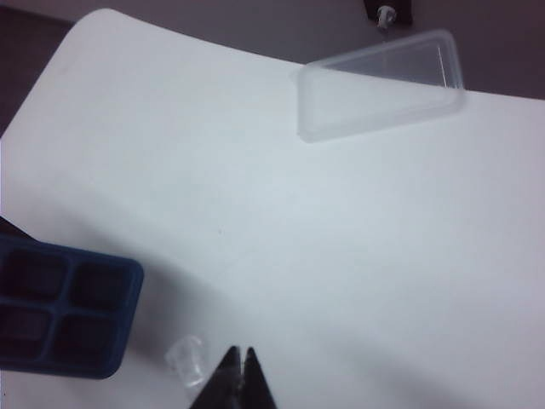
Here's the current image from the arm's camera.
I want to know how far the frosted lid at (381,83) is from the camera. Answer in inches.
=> Roughly 11.7in from the viewpoint.
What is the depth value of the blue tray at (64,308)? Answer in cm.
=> Its depth is about 22.6cm.
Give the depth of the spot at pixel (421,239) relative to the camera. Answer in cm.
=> I'd say 25.0cm.
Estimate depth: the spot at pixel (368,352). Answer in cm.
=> Close to 23.9cm.
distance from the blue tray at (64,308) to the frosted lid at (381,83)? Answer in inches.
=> It comes to 10.4in.
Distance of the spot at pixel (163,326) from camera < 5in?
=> no
